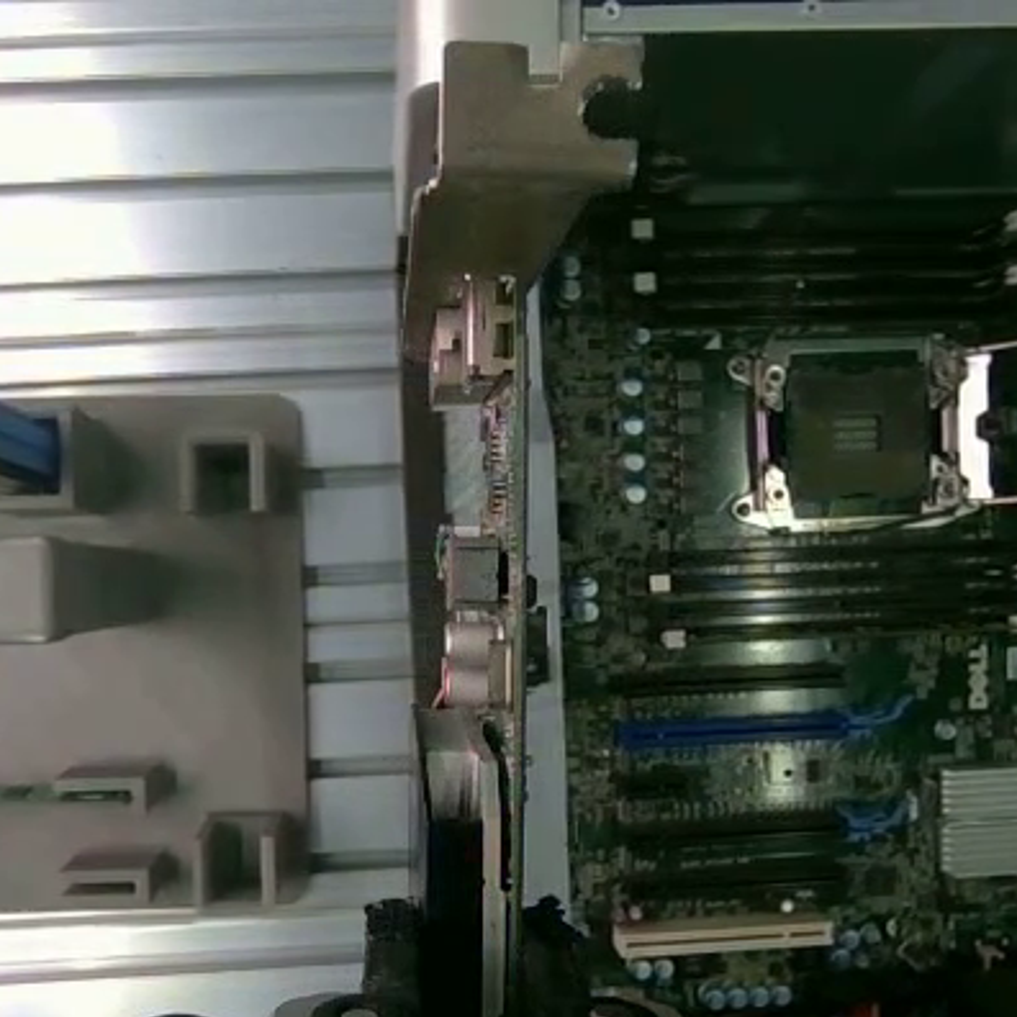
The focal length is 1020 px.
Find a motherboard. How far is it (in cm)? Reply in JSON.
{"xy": [877, 443], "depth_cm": 40.1}
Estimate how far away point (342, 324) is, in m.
0.413
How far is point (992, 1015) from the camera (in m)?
0.361
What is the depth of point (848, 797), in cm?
41.1
